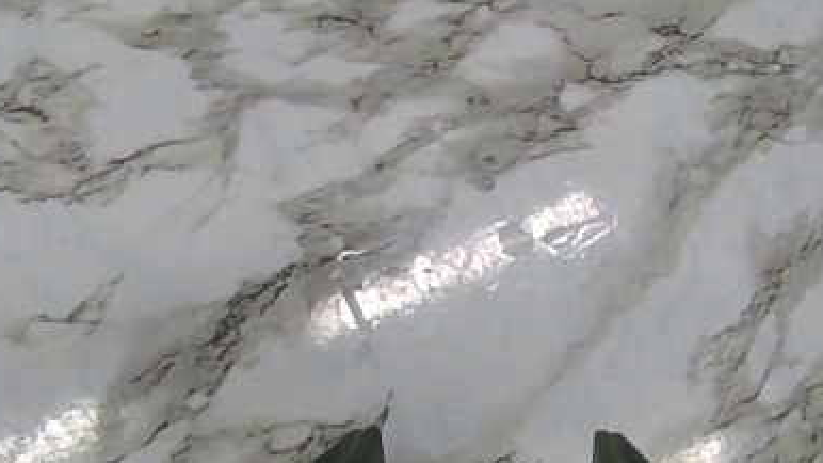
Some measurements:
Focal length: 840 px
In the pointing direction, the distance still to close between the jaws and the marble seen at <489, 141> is 16.4cm.
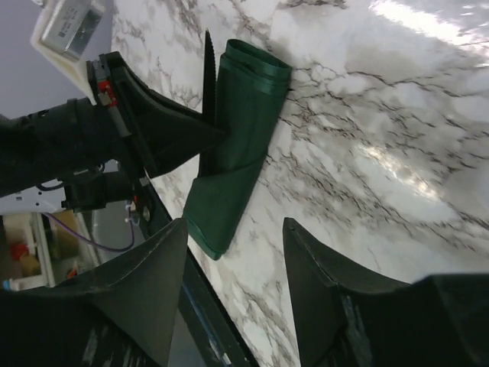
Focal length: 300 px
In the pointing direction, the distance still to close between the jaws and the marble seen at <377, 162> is 6.9cm.
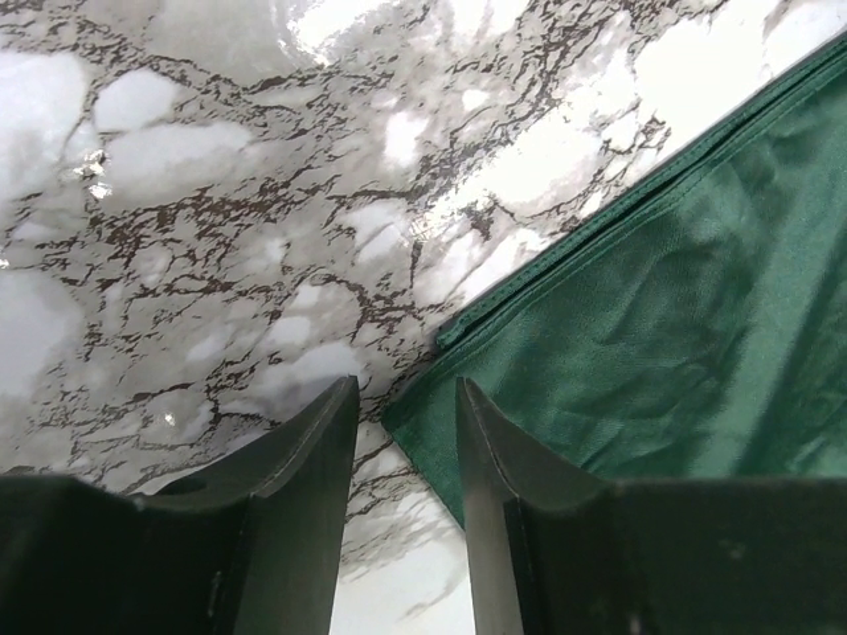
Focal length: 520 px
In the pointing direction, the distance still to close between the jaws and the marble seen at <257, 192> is 2.3cm.
